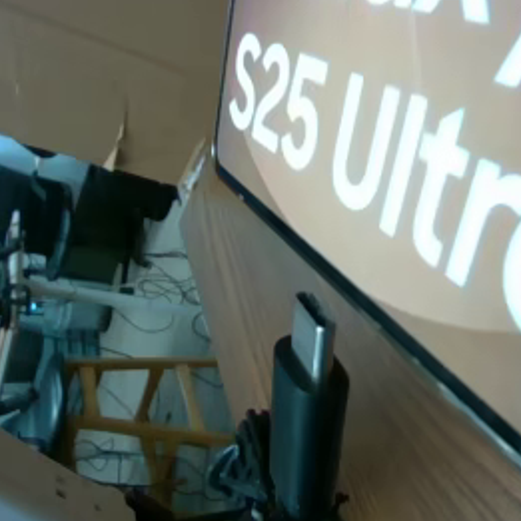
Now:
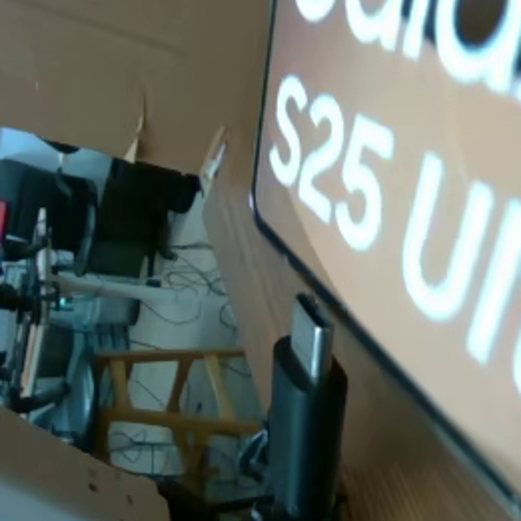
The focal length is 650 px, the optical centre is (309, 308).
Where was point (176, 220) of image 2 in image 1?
[152, 228]
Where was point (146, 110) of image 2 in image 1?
[127, 119]
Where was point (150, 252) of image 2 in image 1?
[124, 259]
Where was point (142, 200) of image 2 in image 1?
[119, 207]
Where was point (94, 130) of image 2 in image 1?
[75, 136]
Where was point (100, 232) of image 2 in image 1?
[74, 237]
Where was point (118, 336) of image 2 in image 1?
[89, 342]
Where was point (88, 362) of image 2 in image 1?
[57, 368]
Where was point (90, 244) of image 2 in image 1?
[64, 249]
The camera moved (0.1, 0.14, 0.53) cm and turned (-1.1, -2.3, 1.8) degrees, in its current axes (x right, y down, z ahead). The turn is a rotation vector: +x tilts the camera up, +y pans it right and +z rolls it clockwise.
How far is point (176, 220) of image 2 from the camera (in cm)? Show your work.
Match in image 1: (152, 228)
Lens distortion: small
Without the rotation = (152, 228) rotated by (1.1, 2.3, -1.8) degrees = (176, 221)
Disparity in y = 221 - 220 = 1 px, too small to triangulate
Estimated depth ≈ 366.3 cm
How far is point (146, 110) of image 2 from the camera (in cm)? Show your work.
Match in image 1: (127, 119)
Lens distortion: small
Without the rotation = (127, 119) rotated by (1.1, 2.3, -1.8) degrees = (148, 113)
Disparity in y = 113 - 110 = 3 px, too small to triangulate
Estimated depth ≈ 80.6 cm
